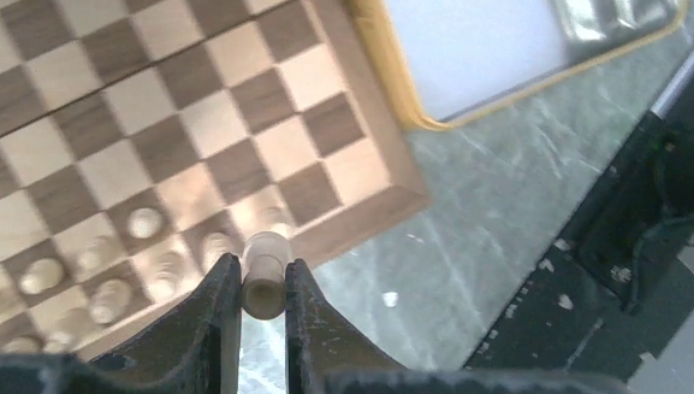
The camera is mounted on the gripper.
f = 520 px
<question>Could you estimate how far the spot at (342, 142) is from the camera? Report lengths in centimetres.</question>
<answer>31 centimetres.</answer>
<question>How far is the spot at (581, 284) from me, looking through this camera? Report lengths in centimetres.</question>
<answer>39 centimetres.</answer>
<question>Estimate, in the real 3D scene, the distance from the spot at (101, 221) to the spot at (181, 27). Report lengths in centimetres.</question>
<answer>12 centimetres.</answer>
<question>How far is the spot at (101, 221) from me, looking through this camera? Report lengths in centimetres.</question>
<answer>27 centimetres.</answer>
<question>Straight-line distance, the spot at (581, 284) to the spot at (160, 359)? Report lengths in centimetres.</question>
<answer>37 centimetres.</answer>
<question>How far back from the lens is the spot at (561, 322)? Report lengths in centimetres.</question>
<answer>39 centimetres.</answer>
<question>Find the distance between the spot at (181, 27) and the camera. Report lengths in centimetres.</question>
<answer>28 centimetres.</answer>
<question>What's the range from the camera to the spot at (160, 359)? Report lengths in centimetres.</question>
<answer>7 centimetres.</answer>
